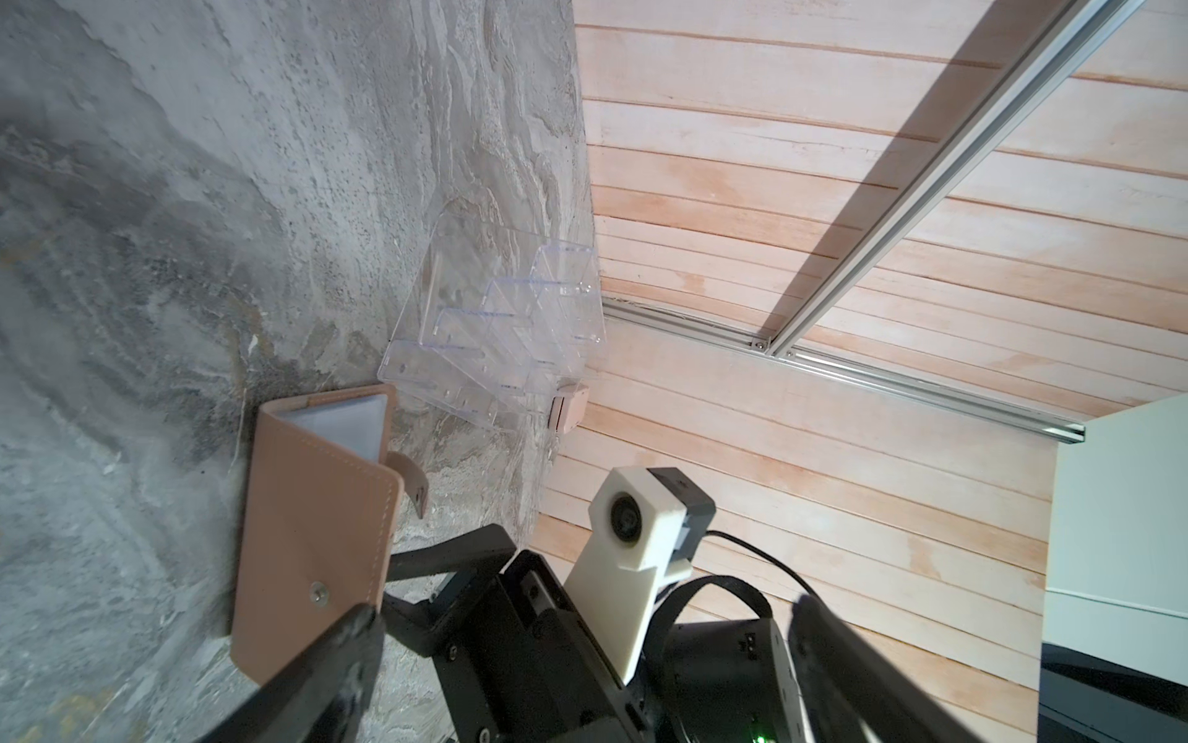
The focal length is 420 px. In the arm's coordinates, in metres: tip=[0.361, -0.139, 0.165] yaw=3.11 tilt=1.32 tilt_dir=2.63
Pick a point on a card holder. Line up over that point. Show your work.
Card holder: pixel (314, 535)
Spot straight below the gripper: (88, 446)
Gap right in the image ≈ 0.005 m
Gap up in the image ≈ -0.054 m
Image right, in the arm's axes = (cos(yaw), sin(yaw)) = (cos(3.11), sin(3.11)) = (-1.000, 0.032)
Image up, in the arm's axes = (-sin(yaw), cos(yaw)) = (-0.032, -1.000)
Move = gap right × image right + gap up × image up = 0.005 × (-1.000, 0.032) + (-0.054) × (-0.032, -1.000) = (-0.003, 0.054) m
New position = tip + move = (0.361, -0.139) + (-0.003, 0.054) = (0.358, -0.085) m
Distance to move = √((-0.003)² + 0.054²) = 0.054 m
Lined up before the move (within 0.02 m)? 0.054 ≥ 0.02, so no
